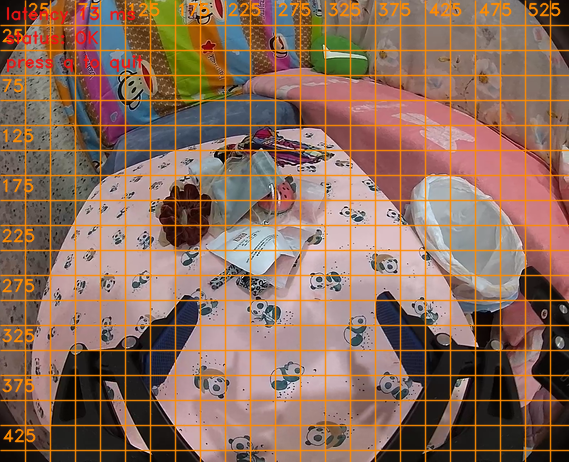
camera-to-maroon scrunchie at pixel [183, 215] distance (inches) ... 11.0
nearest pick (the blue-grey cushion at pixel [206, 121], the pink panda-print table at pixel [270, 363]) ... pink panda-print table
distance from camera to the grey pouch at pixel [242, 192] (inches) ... 10.9
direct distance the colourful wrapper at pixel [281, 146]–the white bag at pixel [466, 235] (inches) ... 17.2
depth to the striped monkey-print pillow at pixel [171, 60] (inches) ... 24.8
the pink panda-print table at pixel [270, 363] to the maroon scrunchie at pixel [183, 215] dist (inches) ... 8.5
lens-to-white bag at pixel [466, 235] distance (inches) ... 14.4
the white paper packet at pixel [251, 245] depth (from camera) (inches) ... 8.8
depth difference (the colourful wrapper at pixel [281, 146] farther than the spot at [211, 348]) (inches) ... 3.7
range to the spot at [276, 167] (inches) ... 10.4
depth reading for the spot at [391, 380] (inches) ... 6.0
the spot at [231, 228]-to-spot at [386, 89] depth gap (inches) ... 20.0
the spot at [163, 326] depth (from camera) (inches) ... 3.0
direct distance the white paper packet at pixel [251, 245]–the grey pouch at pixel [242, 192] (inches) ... 3.4
